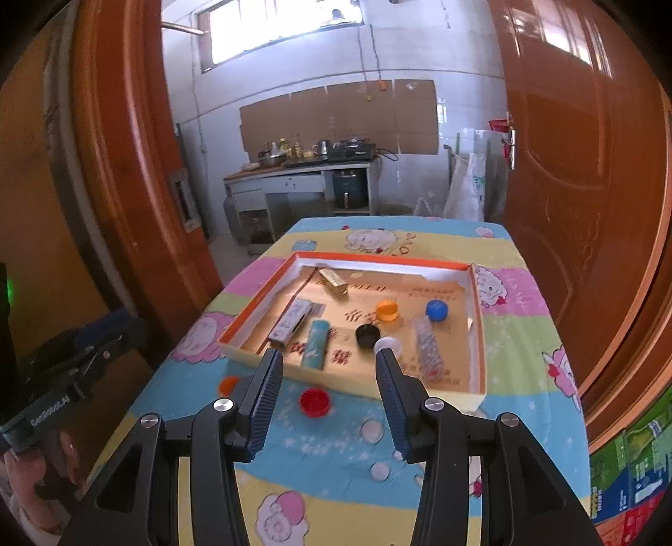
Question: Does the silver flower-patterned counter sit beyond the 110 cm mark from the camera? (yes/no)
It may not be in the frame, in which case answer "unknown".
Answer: unknown

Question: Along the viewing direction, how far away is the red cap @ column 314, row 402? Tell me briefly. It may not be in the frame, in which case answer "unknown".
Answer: It's roughly 23.9 cm from the lens.

